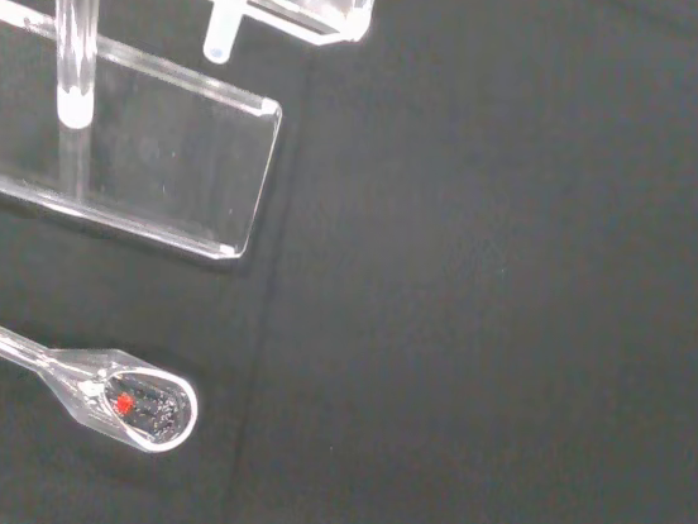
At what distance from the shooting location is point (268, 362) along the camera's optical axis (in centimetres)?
39.8

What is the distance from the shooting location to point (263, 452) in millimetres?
383

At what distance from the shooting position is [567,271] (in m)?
0.482

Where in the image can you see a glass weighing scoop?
(133,398)

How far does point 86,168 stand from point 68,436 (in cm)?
13.3

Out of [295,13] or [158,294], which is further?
[158,294]

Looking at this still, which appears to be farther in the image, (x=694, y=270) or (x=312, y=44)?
(x=694, y=270)

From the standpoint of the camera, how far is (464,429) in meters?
0.424

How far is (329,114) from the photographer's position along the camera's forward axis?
45.7 centimetres

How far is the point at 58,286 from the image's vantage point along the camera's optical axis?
0.375 meters

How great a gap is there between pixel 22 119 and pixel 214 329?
14.2 centimetres

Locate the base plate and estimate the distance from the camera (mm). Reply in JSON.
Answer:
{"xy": [146, 160], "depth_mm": 408}

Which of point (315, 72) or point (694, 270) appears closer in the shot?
point (315, 72)

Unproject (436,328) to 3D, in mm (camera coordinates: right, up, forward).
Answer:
(50, -38, 437)

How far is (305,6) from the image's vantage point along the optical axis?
0.242 metres

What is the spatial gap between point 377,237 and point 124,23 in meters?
0.182

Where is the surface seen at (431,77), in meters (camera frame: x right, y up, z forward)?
(0.053, 0.118, 0.492)

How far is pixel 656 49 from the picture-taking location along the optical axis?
573 mm

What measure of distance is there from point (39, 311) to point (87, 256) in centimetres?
3.5
